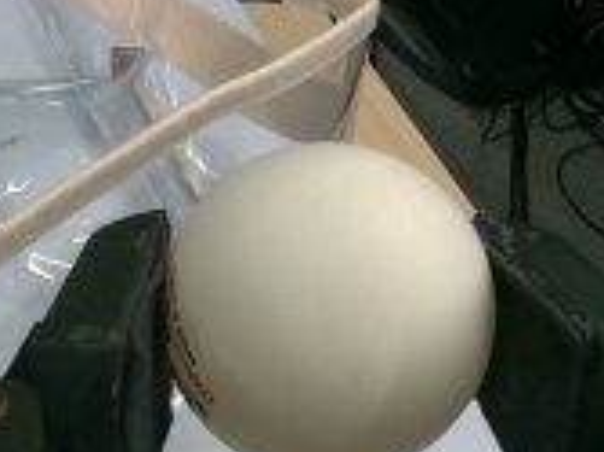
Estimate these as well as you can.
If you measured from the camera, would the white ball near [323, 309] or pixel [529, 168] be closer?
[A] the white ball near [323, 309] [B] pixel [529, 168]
[A]
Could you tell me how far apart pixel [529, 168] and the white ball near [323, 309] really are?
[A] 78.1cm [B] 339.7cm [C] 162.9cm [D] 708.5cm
[C]
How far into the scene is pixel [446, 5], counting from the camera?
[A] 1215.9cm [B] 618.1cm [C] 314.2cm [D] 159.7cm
[D]
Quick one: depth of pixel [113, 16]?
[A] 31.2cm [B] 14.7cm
[A]
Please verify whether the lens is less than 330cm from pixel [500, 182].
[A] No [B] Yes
[B]
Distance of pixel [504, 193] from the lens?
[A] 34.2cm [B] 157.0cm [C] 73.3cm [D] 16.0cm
[B]
